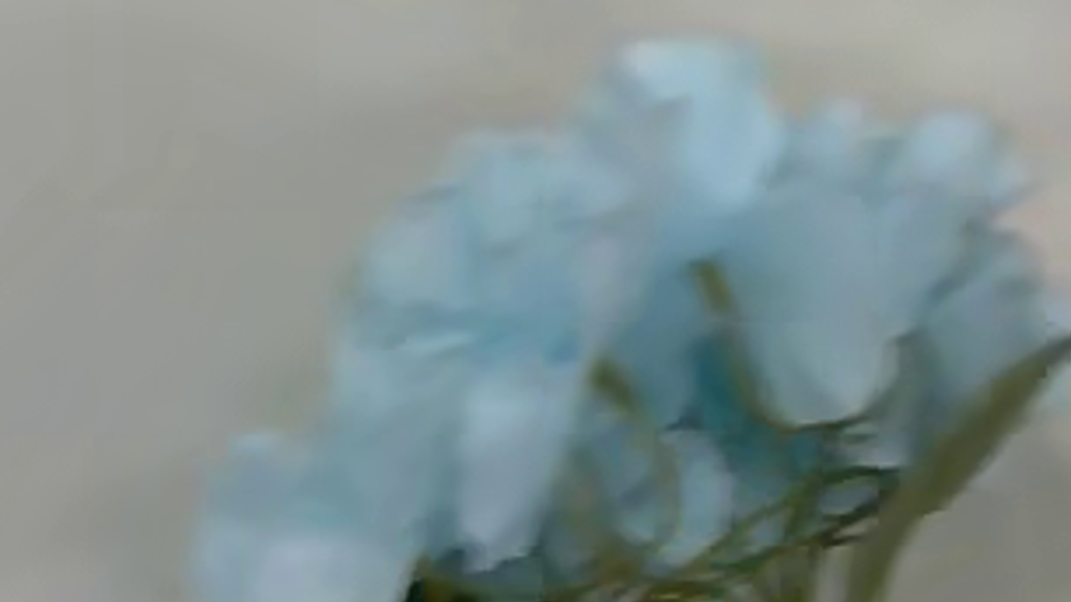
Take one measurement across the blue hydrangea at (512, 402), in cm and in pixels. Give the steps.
Physical span ≈ 14.8 cm
Opposite edges: (198, 561), (1005, 155)
Span in the image = √((1005 - 198)² + (561 - 155)²) = 903 px
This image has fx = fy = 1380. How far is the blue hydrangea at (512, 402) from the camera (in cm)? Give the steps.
Distance from the camera = focal length × physical span / span in the image = 1380 × 14.8 / 903 = 22.6 cm
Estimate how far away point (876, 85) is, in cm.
31.6
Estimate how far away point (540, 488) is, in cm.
18.1
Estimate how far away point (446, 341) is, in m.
0.19
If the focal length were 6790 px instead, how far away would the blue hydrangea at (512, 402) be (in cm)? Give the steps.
Distance from the camera = focal length × physical span / span in the image = 6790 × 14.8 / 903 = 111.3 cm
